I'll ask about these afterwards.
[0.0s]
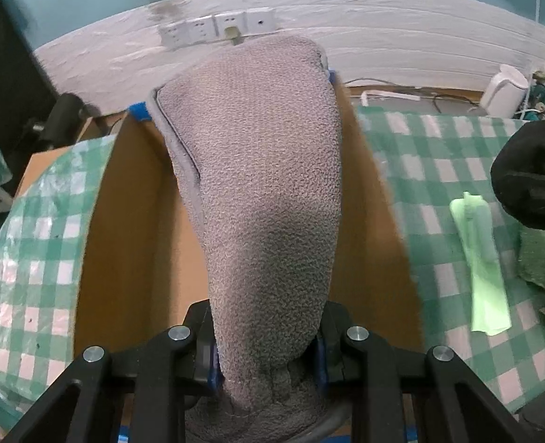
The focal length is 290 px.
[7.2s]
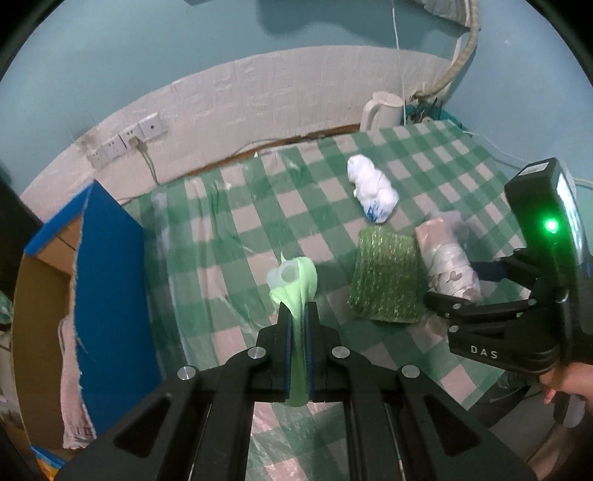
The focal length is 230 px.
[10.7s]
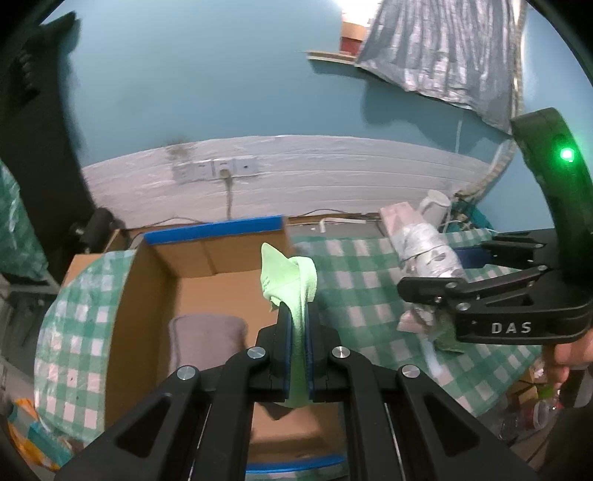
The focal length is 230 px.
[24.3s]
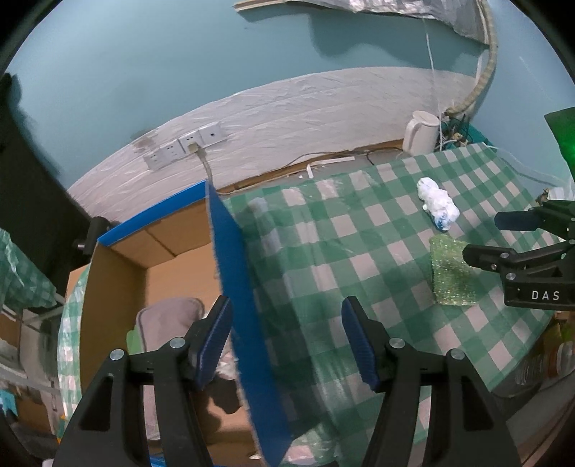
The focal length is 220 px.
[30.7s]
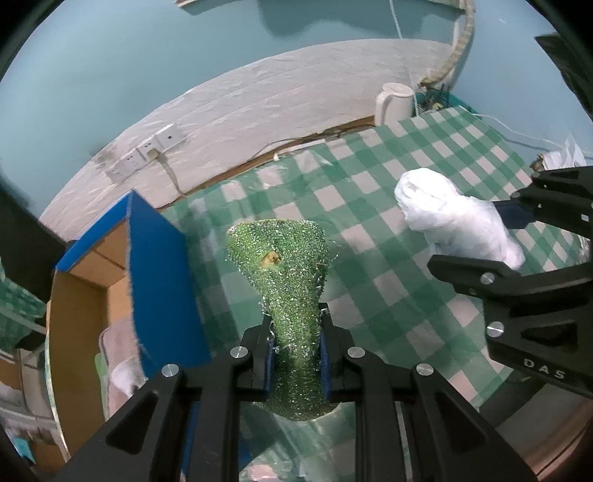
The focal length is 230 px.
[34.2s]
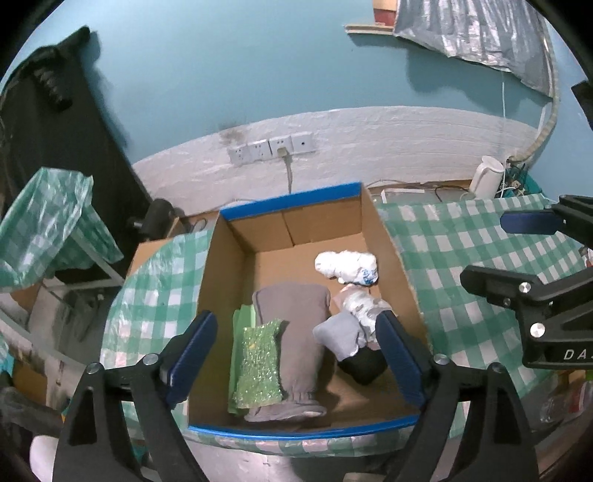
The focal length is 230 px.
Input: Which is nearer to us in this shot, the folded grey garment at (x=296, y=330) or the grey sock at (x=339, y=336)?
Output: grey sock
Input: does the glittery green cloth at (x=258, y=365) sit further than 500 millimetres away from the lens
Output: no
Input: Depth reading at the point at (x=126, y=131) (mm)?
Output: 680
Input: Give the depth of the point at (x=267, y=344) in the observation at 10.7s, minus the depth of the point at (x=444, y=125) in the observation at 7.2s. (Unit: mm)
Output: -256
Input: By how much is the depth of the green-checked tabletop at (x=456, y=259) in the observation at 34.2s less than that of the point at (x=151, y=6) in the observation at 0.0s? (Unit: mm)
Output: 260
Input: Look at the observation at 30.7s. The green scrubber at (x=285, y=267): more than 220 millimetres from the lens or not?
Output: no
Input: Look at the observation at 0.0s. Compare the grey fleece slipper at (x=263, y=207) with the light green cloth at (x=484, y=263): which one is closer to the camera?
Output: grey fleece slipper
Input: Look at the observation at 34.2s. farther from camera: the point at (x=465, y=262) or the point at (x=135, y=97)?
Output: point at (x=135, y=97)
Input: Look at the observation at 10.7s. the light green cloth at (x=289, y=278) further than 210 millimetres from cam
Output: no
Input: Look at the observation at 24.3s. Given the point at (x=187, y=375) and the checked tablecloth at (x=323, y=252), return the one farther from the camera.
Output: checked tablecloth at (x=323, y=252)
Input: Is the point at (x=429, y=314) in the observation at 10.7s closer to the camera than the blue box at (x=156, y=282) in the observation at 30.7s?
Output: yes
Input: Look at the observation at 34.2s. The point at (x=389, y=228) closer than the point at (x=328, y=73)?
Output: yes
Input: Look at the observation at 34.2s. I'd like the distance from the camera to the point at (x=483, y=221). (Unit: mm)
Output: 356
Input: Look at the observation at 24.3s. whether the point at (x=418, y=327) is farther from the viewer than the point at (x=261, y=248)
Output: no
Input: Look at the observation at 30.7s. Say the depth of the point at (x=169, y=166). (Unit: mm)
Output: 730
